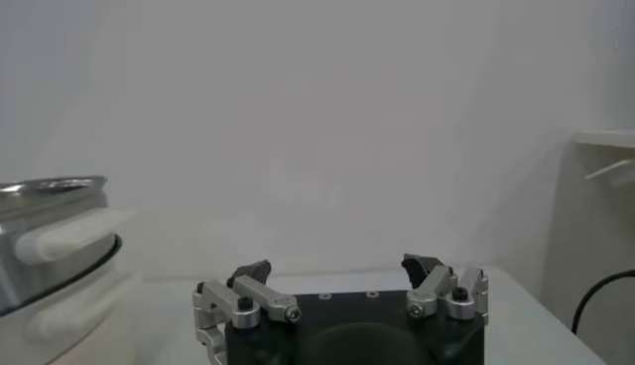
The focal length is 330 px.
How far back from the lens is point (584,29)? Use a full sentence.
The distance between the lens and point (584,29) is 19.7 inches.
Compare point (462,247) with point (105,204): which one is closer to the camera? Use a full sentence.
From the camera's viewpoint, the closer of point (462,247) and point (105,204) is point (105,204).
Given point (91,328) and point (256,145), return the one closer to the camera. Use a full sentence.
Of the two, point (91,328) and point (256,145), the one nearest the camera is point (91,328).
What is the depth value of point (207,24)? Use a full sentence.
The distance from the camera to point (207,24) is 20.6 inches.
